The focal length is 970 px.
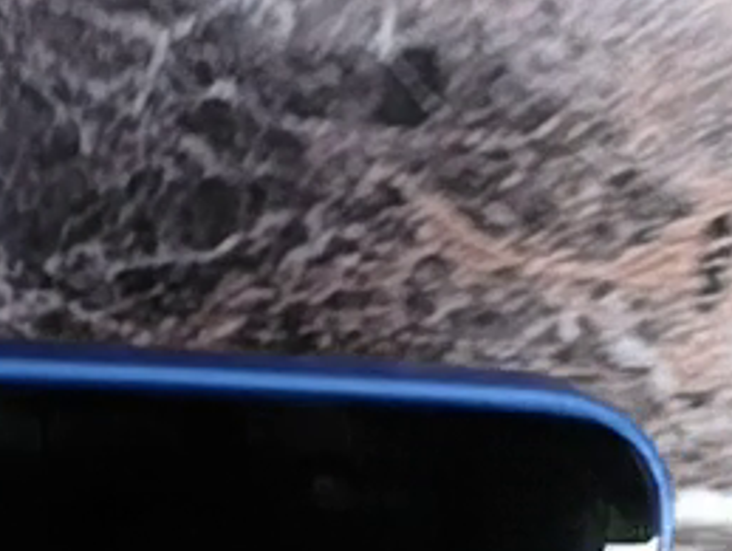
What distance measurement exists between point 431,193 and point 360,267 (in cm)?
1.1

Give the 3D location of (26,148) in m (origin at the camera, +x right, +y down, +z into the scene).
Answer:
(-0.035, -0.014, 0.097)

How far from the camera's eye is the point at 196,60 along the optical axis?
10.0 centimetres

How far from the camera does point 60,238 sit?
98mm

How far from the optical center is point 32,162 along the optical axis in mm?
97

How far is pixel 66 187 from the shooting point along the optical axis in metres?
0.10

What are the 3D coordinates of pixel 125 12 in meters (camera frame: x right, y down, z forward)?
(-0.025, -0.029, 0.099)

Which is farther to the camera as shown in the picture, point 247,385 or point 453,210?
point 453,210

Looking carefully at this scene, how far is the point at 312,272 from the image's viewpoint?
10.1 centimetres

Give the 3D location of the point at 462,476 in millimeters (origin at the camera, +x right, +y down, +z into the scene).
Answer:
(8, 16, 80)

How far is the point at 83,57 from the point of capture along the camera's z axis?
99 millimetres

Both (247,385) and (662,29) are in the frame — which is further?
(662,29)

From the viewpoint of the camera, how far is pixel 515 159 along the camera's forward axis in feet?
0.34

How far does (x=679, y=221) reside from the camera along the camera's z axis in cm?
10.7

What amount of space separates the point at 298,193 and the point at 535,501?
0.133 feet

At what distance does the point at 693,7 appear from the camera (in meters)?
0.11

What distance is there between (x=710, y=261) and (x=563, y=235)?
0.73 inches

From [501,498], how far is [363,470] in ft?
0.04
